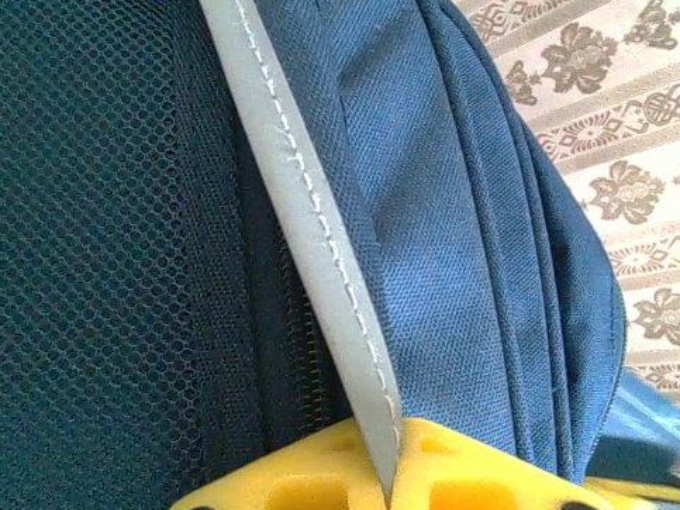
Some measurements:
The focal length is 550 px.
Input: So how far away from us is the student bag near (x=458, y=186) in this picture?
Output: 4.9 in from the camera.
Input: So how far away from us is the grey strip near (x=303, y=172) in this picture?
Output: 3.1 in from the camera.
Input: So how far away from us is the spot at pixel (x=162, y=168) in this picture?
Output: 4.0 in from the camera.
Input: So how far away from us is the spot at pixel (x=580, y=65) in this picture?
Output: 20.1 in from the camera.
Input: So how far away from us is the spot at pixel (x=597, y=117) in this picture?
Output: 20.4 in from the camera.
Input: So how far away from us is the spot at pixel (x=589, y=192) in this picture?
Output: 21.7 in from the camera.
